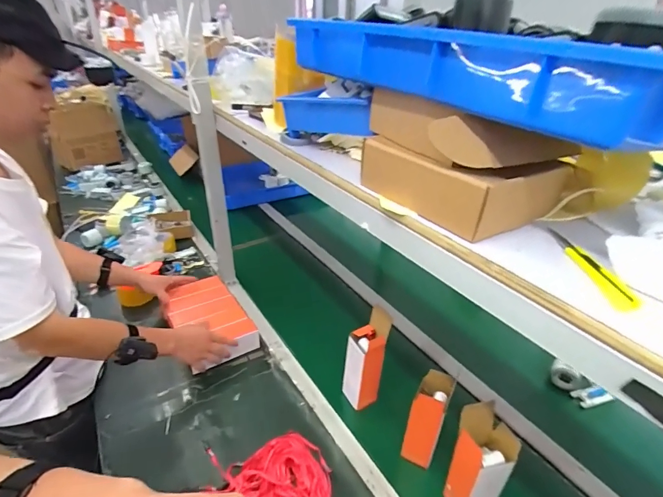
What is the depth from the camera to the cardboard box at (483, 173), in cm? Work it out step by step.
Edge pixels: (363, 142), (559, 201)
Real size across the line of sight ~ 27.3 cm
Size in pixels = sqrt((559 - 363)**2 + (201 - 142)**2) = 205 px
Focal length ~ 380 px
Distance from the camera = focal length * real size / size in pixels = 380 * 27.3 / 205 = 50.6 cm
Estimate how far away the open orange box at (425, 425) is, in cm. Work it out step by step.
Edge pixels: (441, 372), (412, 463)
Real size across the line of sight ~ 18.6 cm
Size in pixels = sqrt((441 - 412)**2 + (463 - 372)**2) = 96 px
Distance from the camera = focal length * real size / size in pixels = 380 * 18.6 / 96 = 73.6 cm
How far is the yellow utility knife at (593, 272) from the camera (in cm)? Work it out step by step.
Edge pixels: (549, 229), (634, 310)
Real size across the line of sight ~ 12.2 cm
Size in pixels = sqrt((634 - 549)**2 + (310 - 229)**2) = 117 px
Distance from the camera = focal length * real size / size in pixels = 380 * 12.2 / 117 = 39.6 cm
